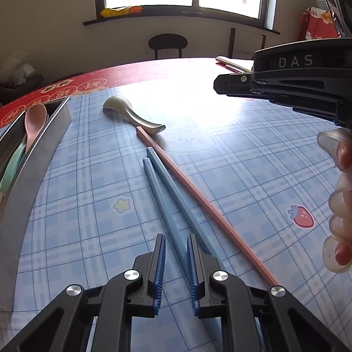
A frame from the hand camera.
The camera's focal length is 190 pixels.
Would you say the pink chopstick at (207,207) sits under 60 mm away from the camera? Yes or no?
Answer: No
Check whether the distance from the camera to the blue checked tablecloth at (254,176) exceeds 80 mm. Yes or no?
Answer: Yes
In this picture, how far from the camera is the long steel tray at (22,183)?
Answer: Approximately 131 mm
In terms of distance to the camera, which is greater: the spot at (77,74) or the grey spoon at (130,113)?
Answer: The spot at (77,74)
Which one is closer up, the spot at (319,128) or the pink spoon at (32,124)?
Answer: The pink spoon at (32,124)
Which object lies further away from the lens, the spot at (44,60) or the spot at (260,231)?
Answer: The spot at (44,60)
